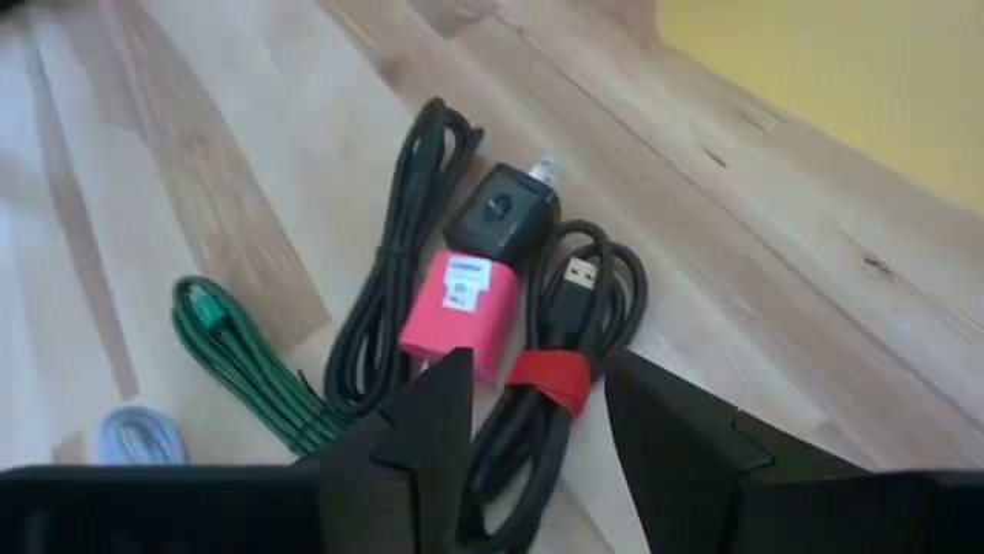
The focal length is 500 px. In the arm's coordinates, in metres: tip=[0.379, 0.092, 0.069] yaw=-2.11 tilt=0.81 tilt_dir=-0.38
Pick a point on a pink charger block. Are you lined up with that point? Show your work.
Pink charger block: pixel (458, 314)
Spot straight below the gripper: (557, 414)
Error right in the picture ≈ -0.032 m
Error up in the picture ≈ 0.033 m
Picture right, in the arm's axes = (cos(yaw), sin(yaw)) = (cos(-2.11), sin(-2.11)) = (-0.513, -0.858)
Picture up, in the arm's axes = (-sin(yaw), cos(yaw)) = (0.858, -0.513)
Move = error right · picture right + error up · picture up = -0.032 · (-0.513, -0.858) + 0.033 · (0.858, -0.513) = (0.045, 0.011) m
New position = tip + move = (0.379, 0.092) + (0.045, 0.011) = (0.424, 0.103) m
Length of the move = √(0.045² + 0.011²) = 0.046 m
Lined up (within 0.02 m)? 0.046 ≥ 0.02, so no
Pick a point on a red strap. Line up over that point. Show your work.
Red strap: pixel (557, 370)
Spot straight below the gripper: (557, 414)
Error right in the picture ≈ 0.001 m
Error up in the picture ≈ 0.014 m
Picture right, in the arm's axes = (cos(yaw), sin(yaw)) = (cos(-2.11), sin(-2.11)) = (-0.513, -0.858)
Picture up, in the arm's axes = (-sin(yaw), cos(yaw)) = (0.858, -0.513)
Move = error right · picture right + error up · picture up = 0.001 · (-0.513, -0.858) + 0.014 · (0.858, -0.513) = (0.011, -0.008) m
New position = tip + move = (0.379, 0.092) + (0.011, -0.008) = (0.390, 0.084) m
Length of the move = √(0.011² + (-0.008)²) = 0.014 m
Already lined up (within 0.02 m)? 0.014 < 0.02, so yes
